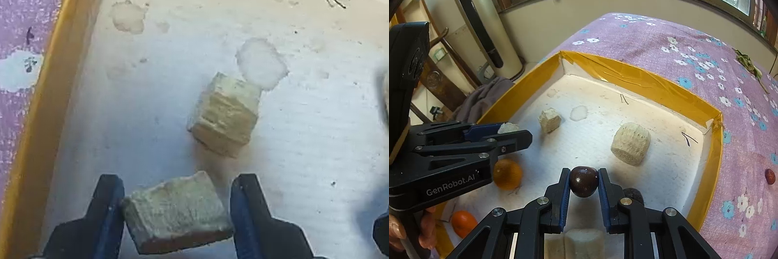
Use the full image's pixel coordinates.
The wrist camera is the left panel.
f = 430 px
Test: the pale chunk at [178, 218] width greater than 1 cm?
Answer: Yes.
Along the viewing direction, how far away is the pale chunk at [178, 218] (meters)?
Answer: About 0.102 m.
